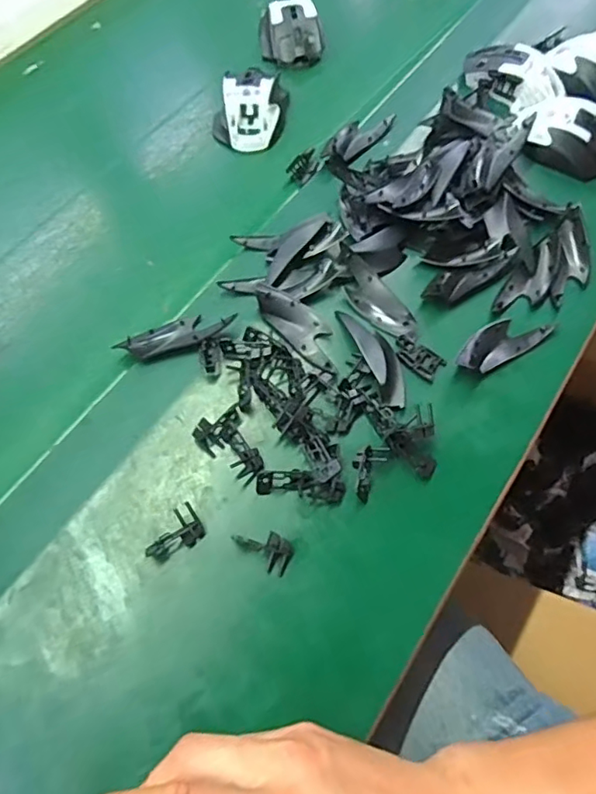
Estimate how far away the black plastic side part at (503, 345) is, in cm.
45.8
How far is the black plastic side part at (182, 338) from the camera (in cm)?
45.1
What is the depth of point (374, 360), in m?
0.43
